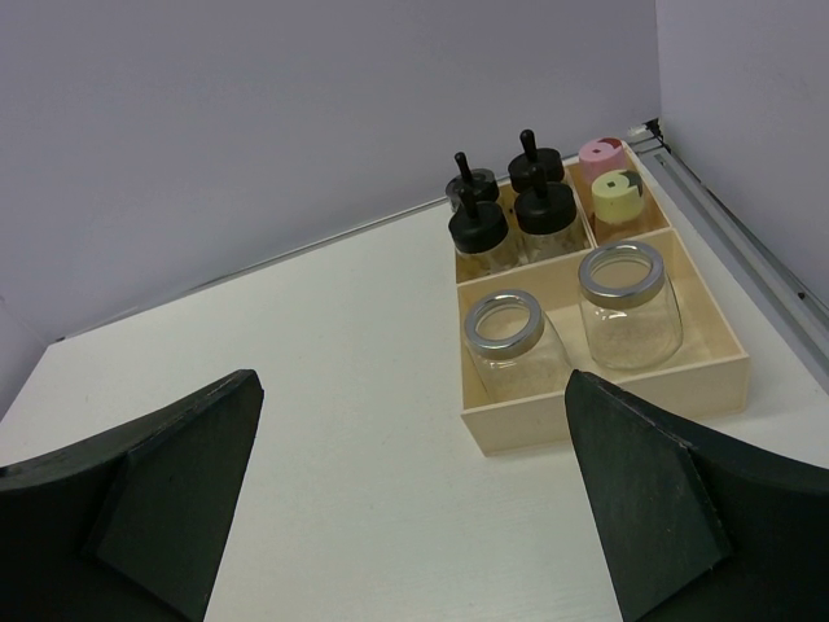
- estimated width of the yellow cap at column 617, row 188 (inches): 1.7
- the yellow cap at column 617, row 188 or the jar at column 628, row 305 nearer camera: jar
